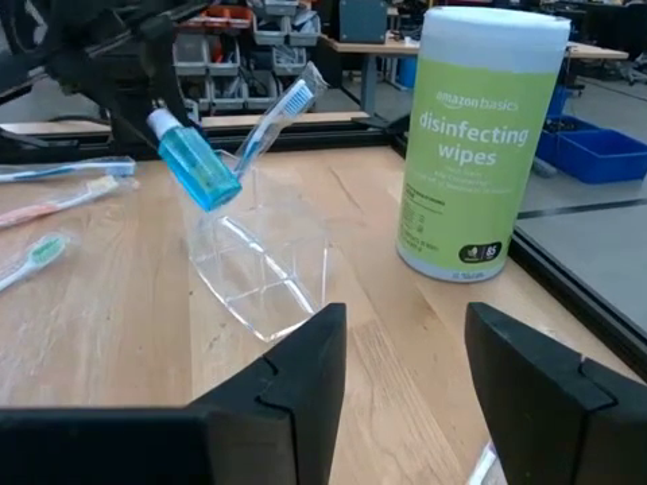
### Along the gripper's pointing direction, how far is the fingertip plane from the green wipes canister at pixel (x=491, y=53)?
around 8.6 in

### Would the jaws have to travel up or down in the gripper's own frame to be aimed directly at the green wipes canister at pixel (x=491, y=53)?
up

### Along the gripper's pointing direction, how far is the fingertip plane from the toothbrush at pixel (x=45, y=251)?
around 9.6 in

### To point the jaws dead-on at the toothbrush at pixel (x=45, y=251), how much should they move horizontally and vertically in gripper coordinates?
left 11.1 in; down 3.1 in

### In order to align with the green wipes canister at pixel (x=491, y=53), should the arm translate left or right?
right

